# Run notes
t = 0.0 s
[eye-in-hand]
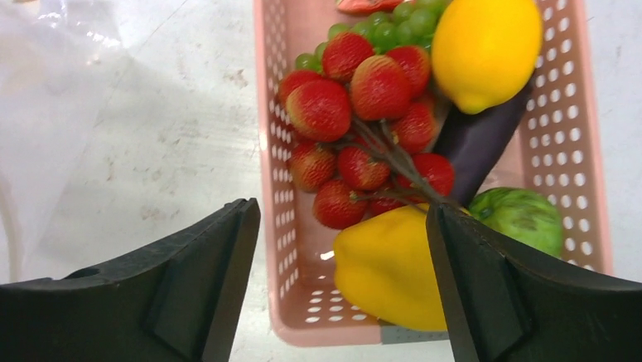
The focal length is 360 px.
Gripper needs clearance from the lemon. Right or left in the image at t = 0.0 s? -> left
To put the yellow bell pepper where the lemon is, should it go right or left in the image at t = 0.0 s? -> right
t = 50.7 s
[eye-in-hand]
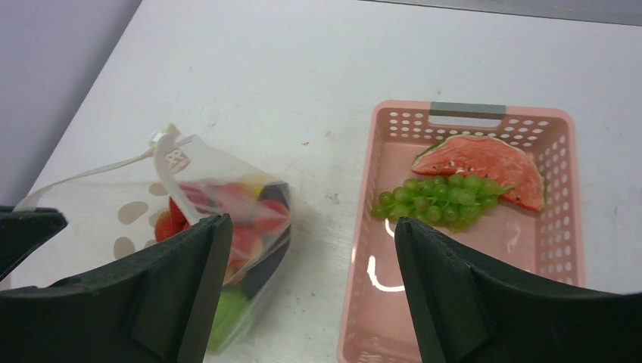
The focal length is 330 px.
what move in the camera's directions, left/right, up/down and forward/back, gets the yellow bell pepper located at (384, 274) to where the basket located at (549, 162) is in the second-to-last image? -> right 5.1 in, up 2.5 in, forward 2.4 in
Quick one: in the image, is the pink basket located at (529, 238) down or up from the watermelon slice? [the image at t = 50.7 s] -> down
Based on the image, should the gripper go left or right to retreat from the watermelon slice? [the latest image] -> left
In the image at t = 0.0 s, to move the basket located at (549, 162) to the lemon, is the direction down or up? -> up
